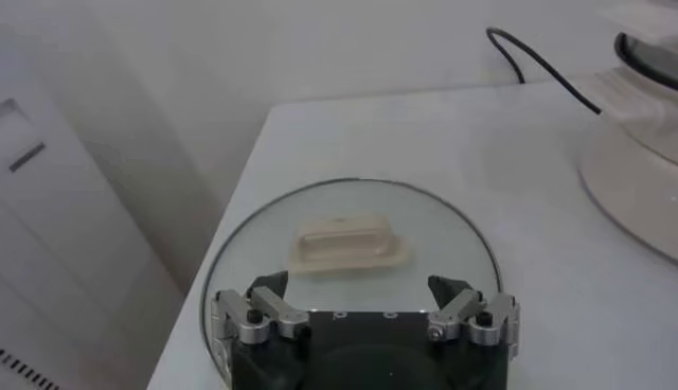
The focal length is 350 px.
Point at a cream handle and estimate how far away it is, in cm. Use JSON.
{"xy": [346, 243], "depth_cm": 31.5}
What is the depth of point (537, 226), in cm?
36.5
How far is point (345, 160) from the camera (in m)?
0.493
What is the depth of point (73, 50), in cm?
60.9
